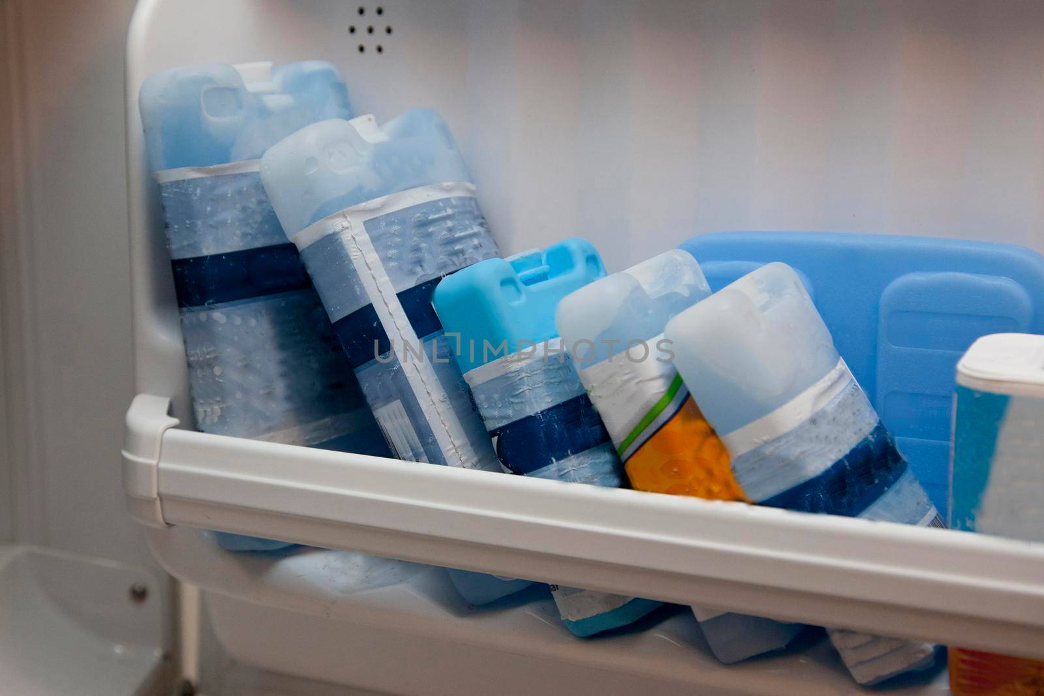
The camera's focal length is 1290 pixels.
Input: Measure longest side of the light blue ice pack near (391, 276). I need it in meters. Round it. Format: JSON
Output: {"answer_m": 0.21}
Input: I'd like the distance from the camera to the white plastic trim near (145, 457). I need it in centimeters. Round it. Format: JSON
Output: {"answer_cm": 53}
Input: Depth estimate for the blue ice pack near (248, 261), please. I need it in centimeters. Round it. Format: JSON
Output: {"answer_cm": 55}
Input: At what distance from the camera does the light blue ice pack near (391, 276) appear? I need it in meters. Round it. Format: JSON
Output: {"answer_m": 0.53}
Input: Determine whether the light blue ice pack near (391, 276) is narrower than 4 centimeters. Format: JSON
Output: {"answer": false}
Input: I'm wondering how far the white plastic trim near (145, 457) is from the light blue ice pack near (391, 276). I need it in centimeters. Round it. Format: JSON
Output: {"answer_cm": 13}
